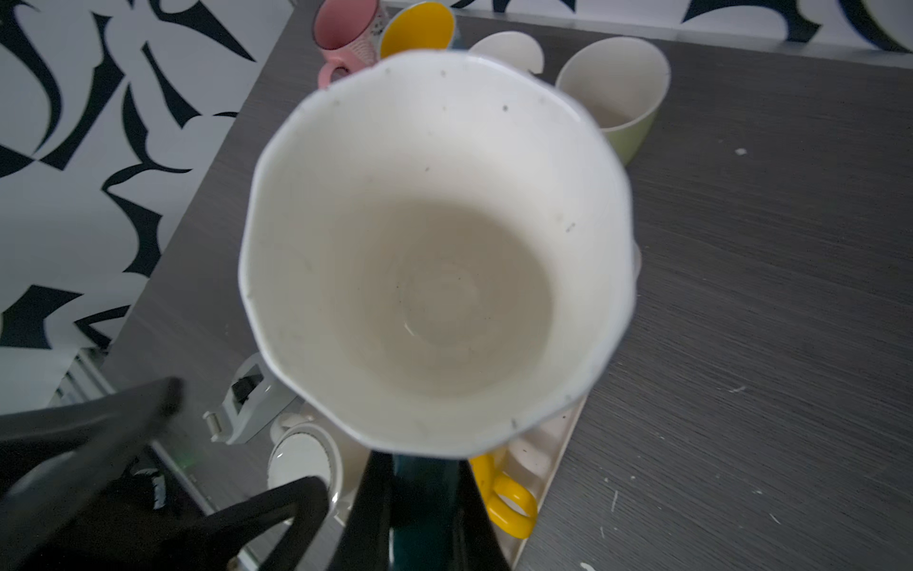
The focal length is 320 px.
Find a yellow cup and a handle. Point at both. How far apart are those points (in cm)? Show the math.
Yellow cup: pixel (423, 26), depth ≈ 34.0 cm
Handle: pixel (331, 66), depth ≈ 35.7 cm
Difference across the image ≈ 10.8 cm
Depth difference = 35.7 − 34.0 = 1.7 cm
Straight-line distance = √(difference across the image² + depth difference²) = √(10.8² + 1.7²) = 10.9 cm
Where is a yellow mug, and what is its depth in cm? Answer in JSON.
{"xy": [496, 484], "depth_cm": 24.0}
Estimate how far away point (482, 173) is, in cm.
7.8
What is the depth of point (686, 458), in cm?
27.1
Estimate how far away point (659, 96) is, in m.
0.250
